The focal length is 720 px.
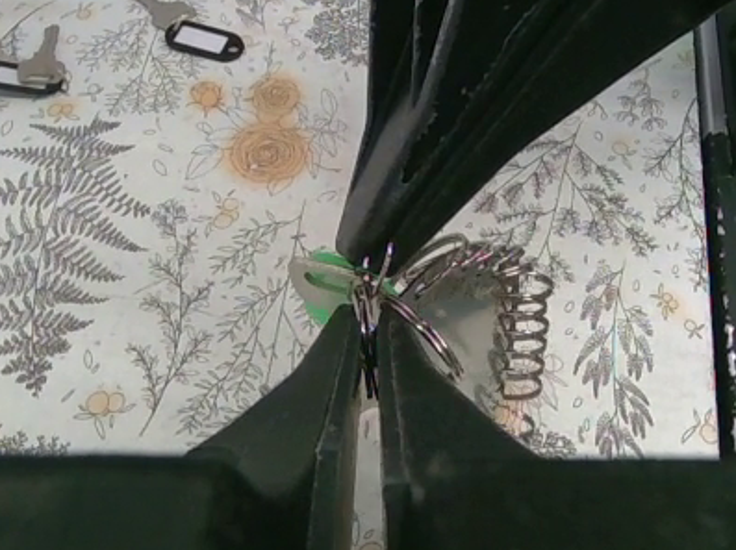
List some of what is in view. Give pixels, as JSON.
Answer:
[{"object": "keyring", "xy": [425, 287]}, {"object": "green key tag", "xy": [321, 280]}, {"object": "wire coil", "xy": [521, 325]}]

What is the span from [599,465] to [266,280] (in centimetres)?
31.8

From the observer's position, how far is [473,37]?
0.107 m

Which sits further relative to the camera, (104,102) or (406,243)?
(104,102)

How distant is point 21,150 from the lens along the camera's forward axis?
38.2cm

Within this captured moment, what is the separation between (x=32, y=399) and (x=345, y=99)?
22.1cm

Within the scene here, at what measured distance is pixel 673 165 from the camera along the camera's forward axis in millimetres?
384

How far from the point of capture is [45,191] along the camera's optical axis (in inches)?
14.56

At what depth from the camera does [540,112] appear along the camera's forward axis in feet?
0.376

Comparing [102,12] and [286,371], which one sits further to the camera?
[102,12]

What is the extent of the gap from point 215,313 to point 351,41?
19.1 centimetres

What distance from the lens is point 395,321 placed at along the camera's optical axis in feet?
0.439

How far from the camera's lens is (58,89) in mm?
403

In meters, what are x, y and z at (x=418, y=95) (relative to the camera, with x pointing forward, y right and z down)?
(0.125, 0.009, -0.032)

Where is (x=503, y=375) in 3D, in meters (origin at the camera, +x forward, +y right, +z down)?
(0.322, 0.060, 0.044)

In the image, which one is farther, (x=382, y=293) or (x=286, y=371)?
(x=286, y=371)

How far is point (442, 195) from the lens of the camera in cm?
12.9

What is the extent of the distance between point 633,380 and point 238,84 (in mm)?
263
